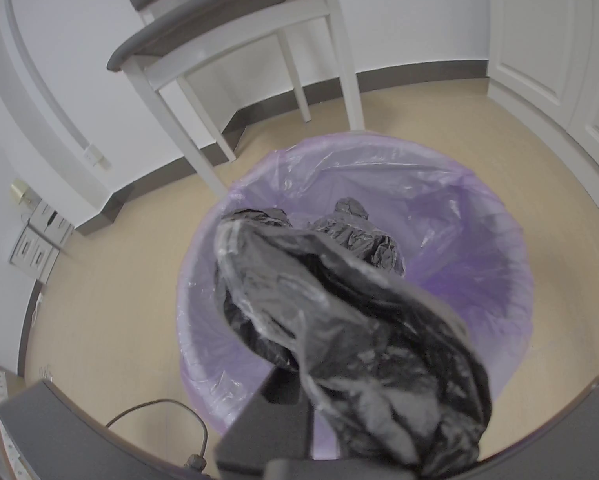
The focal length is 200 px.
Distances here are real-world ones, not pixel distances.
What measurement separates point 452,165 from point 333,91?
0.846 m

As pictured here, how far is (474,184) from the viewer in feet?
0.336

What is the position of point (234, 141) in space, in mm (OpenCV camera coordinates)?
(-280, -408, 782)

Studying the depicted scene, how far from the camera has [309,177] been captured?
0.176 metres

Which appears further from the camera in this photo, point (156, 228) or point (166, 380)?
point (156, 228)

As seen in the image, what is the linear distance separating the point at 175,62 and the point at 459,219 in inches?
15.69

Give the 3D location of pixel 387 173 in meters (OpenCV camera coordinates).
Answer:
(0.072, -0.054, 0.150)

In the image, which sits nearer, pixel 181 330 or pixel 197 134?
pixel 181 330

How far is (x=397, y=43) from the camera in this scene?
1.709 feet

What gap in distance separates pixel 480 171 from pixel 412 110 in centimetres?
35.5

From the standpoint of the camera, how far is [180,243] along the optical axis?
0.571 meters

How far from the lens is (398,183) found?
0.146m

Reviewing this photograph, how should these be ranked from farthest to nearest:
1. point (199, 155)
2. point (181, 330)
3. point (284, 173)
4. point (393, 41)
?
point (393, 41), point (199, 155), point (284, 173), point (181, 330)

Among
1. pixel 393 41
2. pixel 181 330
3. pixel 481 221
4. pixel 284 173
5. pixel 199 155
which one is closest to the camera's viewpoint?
pixel 481 221

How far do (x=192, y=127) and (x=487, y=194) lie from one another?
0.803 metres

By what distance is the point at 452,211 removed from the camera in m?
0.119

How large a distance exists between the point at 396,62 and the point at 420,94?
0.178 m

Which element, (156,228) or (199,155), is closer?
(199,155)

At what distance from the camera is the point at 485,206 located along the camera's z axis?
94mm

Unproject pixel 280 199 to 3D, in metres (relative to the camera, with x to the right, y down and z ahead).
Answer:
(-0.017, -0.036, 0.183)

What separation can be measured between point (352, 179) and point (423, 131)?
512 mm

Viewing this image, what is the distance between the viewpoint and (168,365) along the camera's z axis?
37.3cm

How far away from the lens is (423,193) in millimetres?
133
